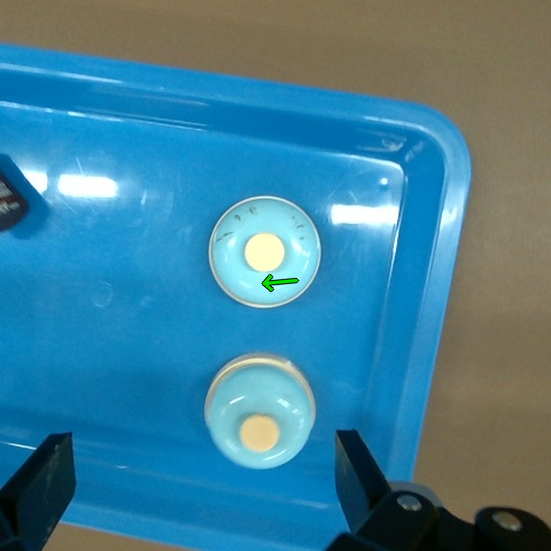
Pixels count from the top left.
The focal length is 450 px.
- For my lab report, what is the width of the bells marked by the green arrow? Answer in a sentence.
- The true width of the bells marked by the green arrow is 5.9 centimeters.
